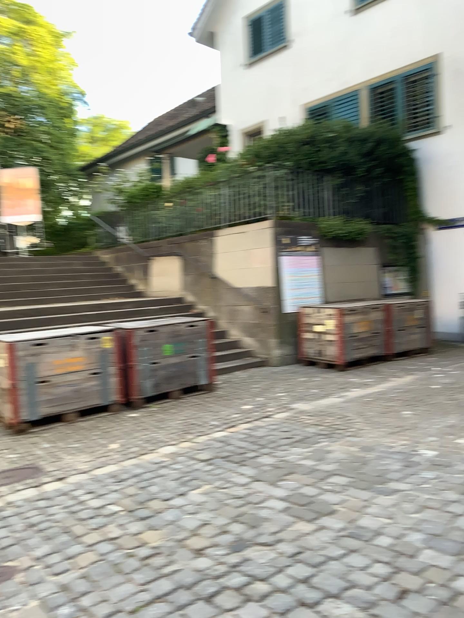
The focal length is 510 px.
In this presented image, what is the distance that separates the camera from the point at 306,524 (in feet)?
9.30

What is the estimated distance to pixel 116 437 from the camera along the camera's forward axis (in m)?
4.94

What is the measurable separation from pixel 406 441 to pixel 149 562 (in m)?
2.37

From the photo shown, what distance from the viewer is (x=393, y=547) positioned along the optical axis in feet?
8.20

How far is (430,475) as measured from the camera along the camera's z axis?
3.37m

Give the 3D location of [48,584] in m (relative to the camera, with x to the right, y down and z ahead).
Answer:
(-0.88, 1.36, 2.47)

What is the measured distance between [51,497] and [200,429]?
1.71m

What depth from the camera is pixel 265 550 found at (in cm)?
259

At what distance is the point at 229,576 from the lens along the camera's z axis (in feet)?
7.81

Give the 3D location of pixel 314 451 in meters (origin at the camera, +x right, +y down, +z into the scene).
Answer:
(0.65, 1.18, 4.05)

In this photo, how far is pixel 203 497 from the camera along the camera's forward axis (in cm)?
335

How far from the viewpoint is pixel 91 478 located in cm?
387

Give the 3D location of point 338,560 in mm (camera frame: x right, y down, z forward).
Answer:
(508, 1222, 2434)

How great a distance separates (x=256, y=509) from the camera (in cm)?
309
